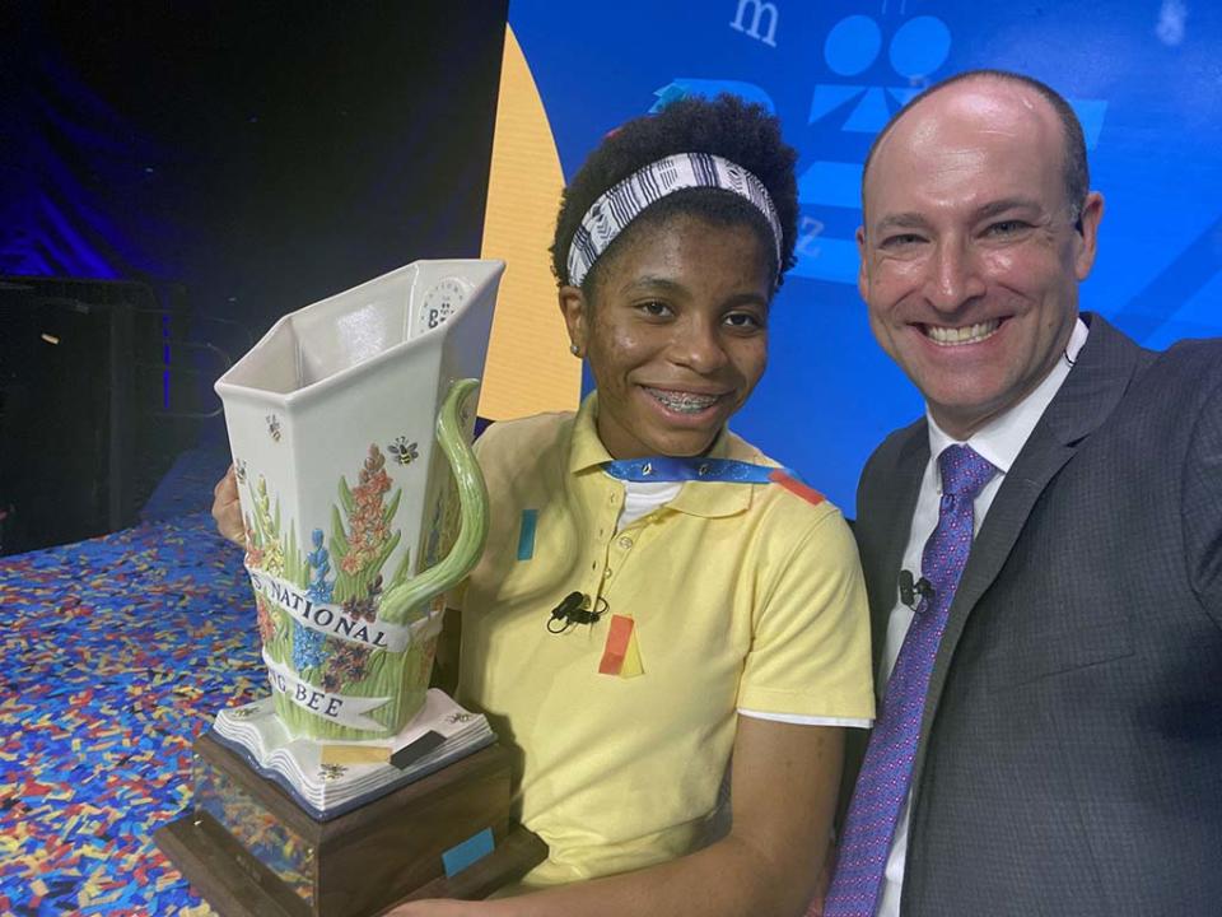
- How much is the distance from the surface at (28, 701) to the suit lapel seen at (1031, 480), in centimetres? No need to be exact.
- 101 centimetres
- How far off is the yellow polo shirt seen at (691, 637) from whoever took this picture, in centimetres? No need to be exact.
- 82 centimetres
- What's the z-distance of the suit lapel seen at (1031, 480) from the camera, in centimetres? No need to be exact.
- 87 centimetres
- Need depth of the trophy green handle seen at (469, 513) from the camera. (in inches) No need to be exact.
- 29 inches
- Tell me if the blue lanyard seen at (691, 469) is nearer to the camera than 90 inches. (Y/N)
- Y
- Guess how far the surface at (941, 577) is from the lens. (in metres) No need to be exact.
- 0.93 metres
